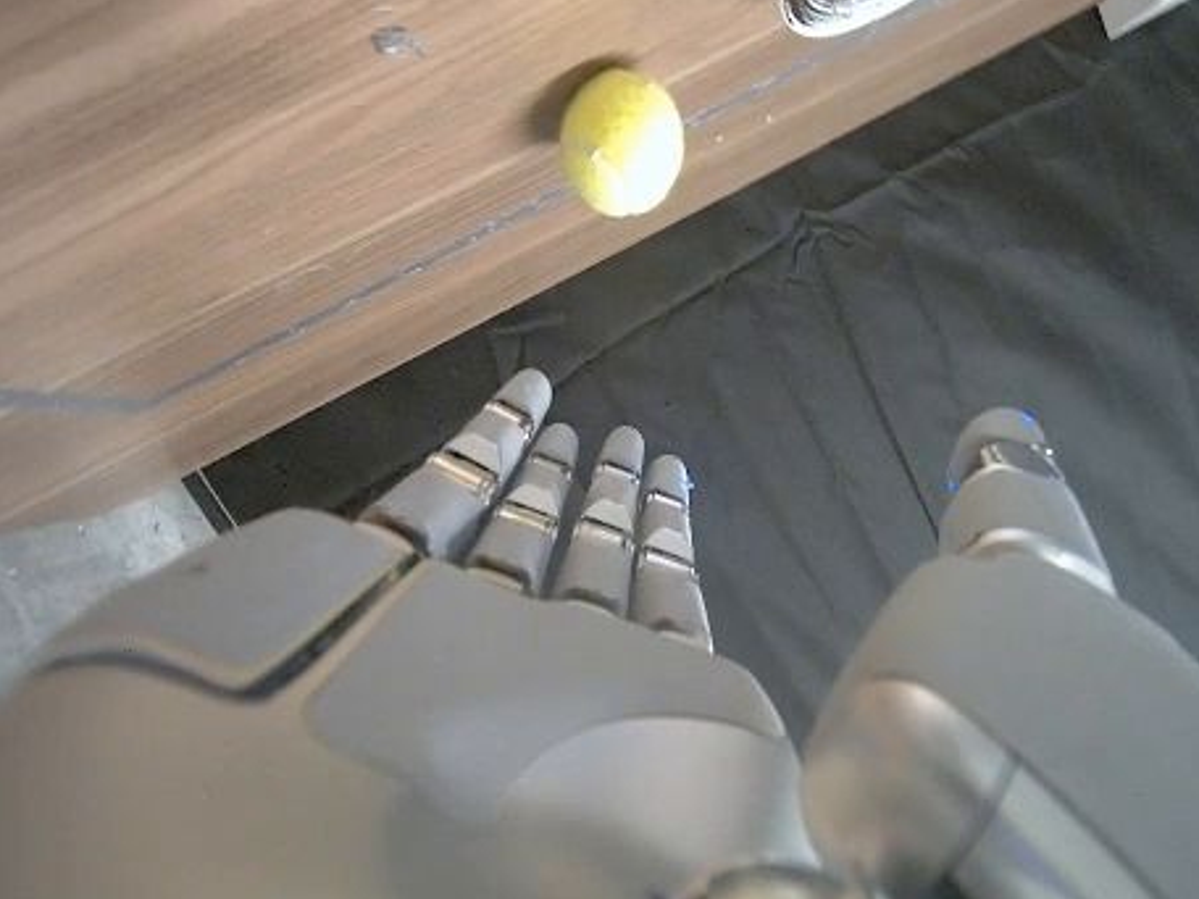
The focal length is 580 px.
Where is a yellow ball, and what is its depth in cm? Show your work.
Location: (619, 132)
Opposite edges: (561, 143), (682, 143)
Size in the image = 682 - 561 = 121 px
True size ≈ 6.2 cm
Distance = focal length · true size / size in the image = 580 · 6.2 / 121 = 29.7 cm
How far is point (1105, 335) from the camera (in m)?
0.732
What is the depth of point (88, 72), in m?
0.164
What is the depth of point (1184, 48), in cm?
69.1
